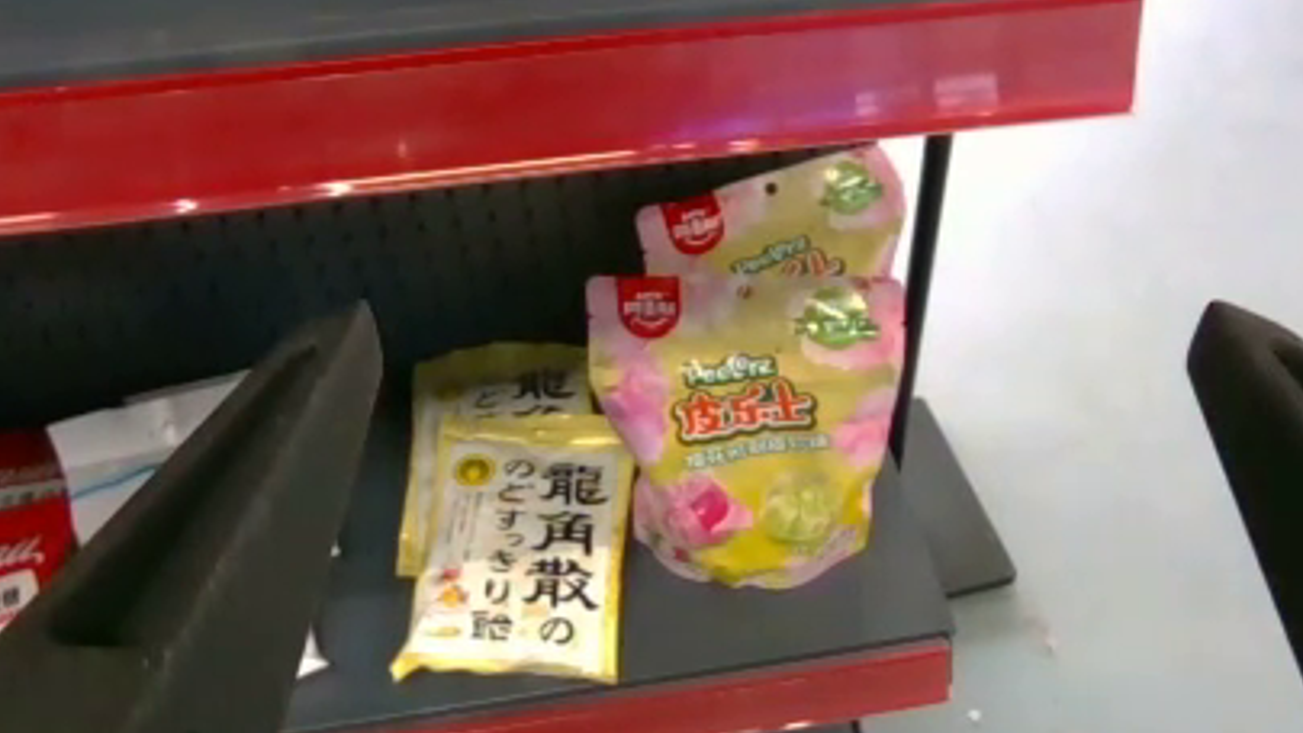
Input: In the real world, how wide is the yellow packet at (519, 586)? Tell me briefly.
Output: 0.120 metres, roughly.
